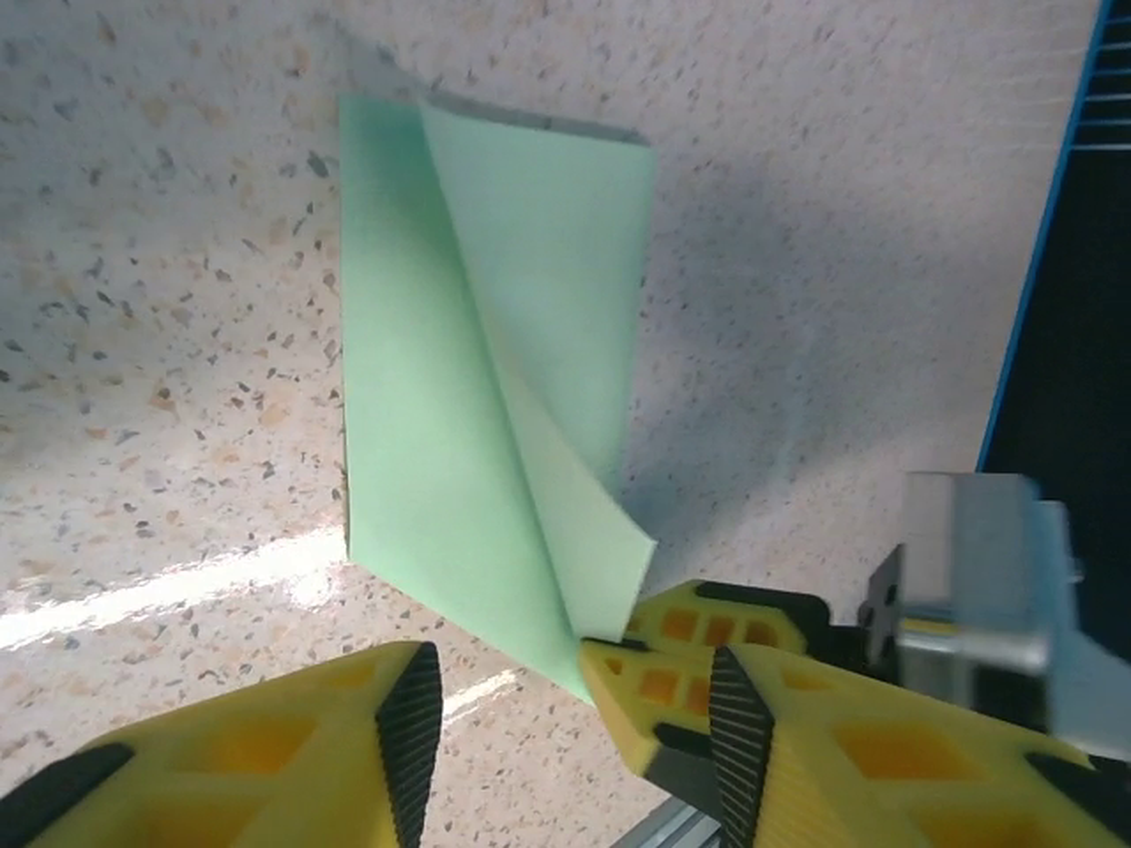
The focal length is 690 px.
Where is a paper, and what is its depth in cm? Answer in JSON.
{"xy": [492, 237], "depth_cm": 16.4}
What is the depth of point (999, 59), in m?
0.373
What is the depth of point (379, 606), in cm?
16.9
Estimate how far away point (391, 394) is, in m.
0.156
